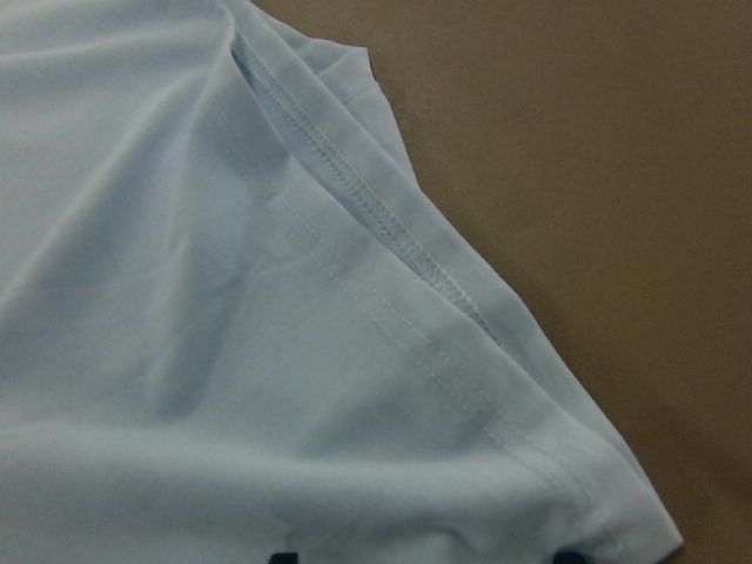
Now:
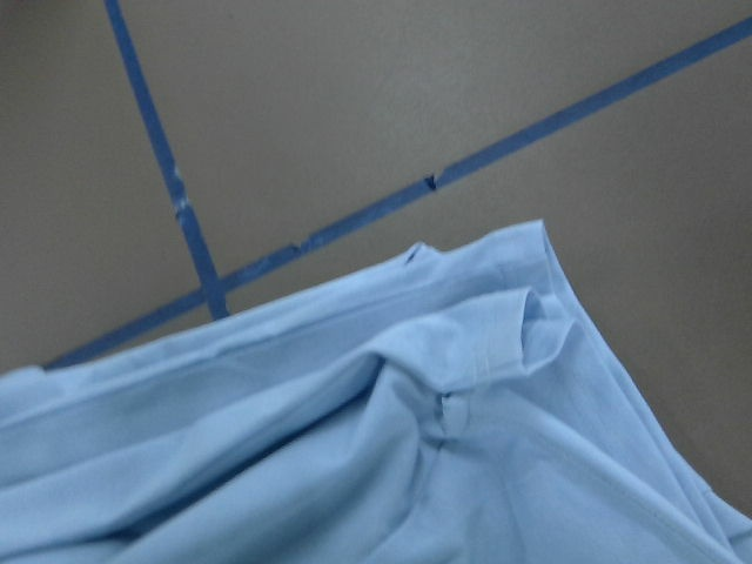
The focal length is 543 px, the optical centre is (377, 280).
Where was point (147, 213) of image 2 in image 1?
out of view
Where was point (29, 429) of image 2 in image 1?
out of view
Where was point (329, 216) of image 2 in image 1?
out of view
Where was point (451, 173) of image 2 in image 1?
out of view
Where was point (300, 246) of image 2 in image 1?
out of view
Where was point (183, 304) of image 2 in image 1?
out of view
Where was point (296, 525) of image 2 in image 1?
out of view
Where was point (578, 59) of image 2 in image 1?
out of view
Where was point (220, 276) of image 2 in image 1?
out of view
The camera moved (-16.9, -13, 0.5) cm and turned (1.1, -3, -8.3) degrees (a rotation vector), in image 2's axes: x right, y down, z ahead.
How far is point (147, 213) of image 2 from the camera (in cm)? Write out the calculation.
Match in image 1: out of view, so can't triangulate
Depth by eye ≈ 31.3 cm
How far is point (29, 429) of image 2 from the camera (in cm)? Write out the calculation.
Match in image 1: out of view, so can't triangulate
Depth by eye ≈ 27.3 cm
